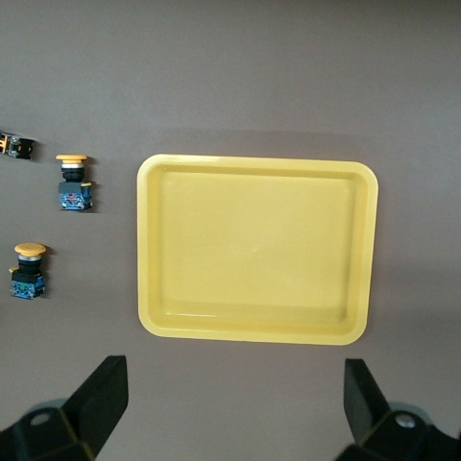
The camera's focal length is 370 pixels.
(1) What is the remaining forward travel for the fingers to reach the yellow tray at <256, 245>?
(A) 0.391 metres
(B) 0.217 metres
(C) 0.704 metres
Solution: (A)
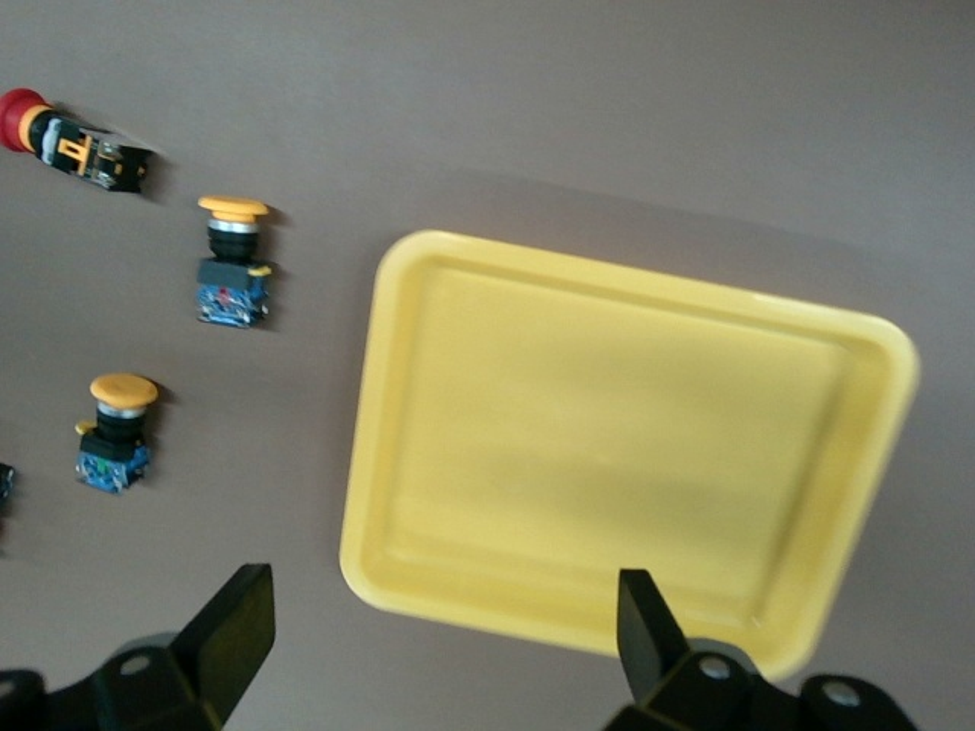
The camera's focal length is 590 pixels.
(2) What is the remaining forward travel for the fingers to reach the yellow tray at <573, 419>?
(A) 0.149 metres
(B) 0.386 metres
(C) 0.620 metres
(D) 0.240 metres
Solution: (D)
